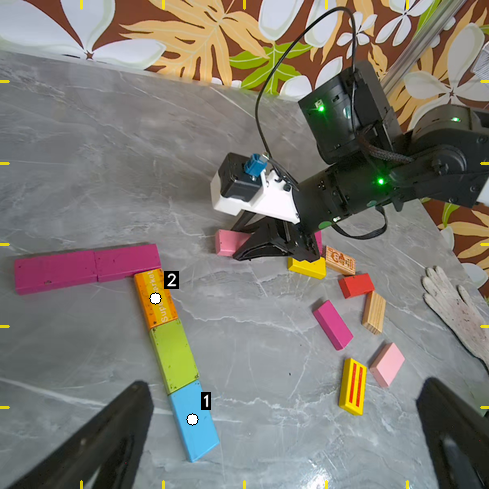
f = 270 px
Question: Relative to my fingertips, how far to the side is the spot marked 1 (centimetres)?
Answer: left by 8.5 centimeters

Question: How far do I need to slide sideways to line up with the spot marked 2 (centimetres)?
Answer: left by 13.6 centimeters

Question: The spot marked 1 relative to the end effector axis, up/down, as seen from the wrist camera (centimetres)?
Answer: down by 16.8 centimeters

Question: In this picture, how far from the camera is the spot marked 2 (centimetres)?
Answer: 29.0 centimeters

